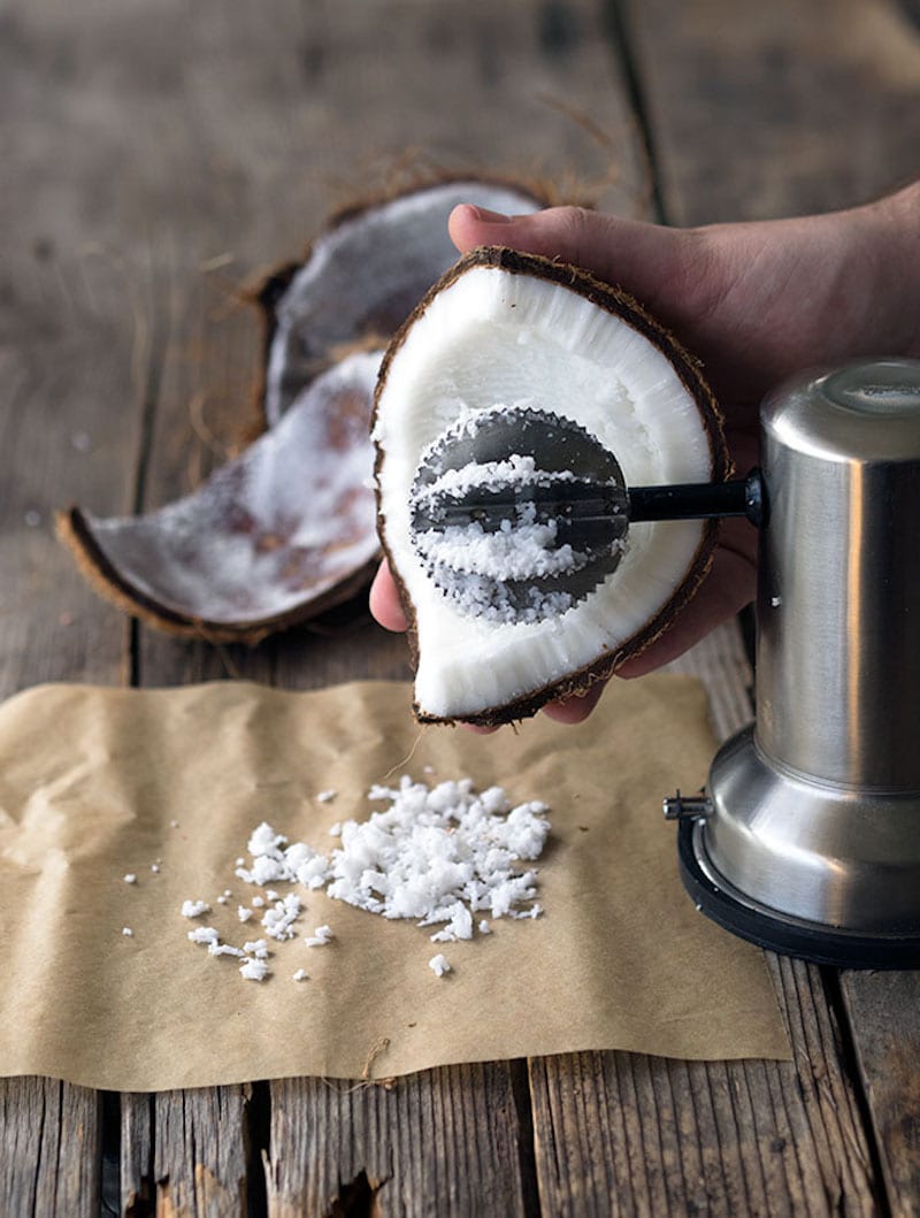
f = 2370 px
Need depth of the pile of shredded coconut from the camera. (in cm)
Approximately 57.8 cm.

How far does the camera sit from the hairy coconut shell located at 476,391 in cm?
I'd estimate 56.6 cm.

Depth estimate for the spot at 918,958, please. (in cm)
52.6 cm.

